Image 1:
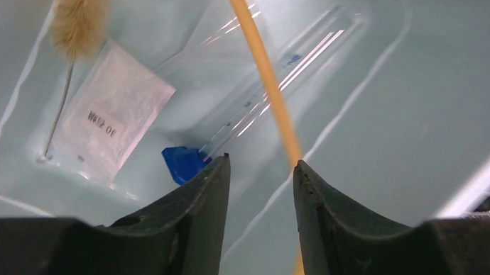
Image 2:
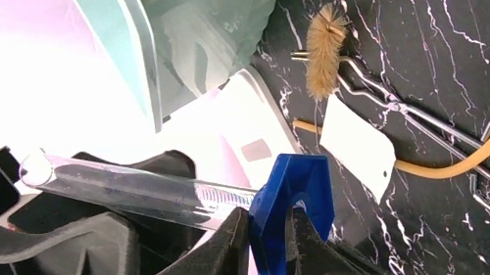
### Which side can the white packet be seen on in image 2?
right

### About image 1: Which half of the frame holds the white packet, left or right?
left

